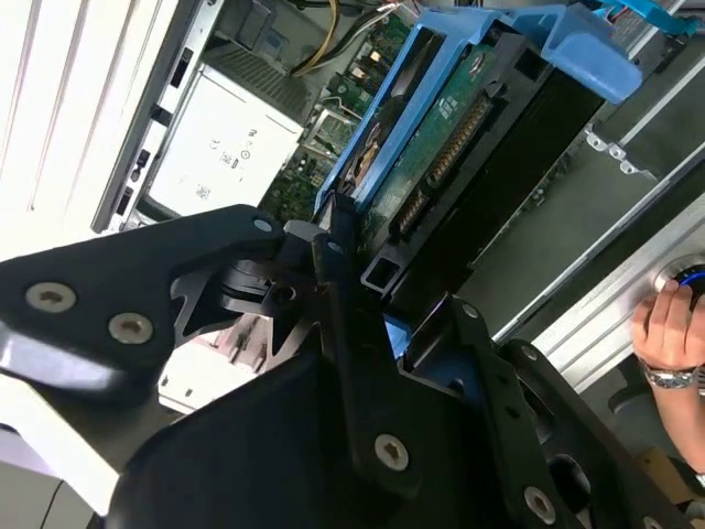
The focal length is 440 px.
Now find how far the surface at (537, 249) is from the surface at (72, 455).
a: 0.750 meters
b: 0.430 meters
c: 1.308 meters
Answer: b
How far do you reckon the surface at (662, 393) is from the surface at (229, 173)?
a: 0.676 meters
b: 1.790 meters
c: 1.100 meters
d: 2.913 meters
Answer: a
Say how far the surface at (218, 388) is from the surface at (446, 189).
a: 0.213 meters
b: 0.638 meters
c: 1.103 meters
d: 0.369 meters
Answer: b
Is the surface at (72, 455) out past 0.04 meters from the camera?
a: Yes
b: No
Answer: a
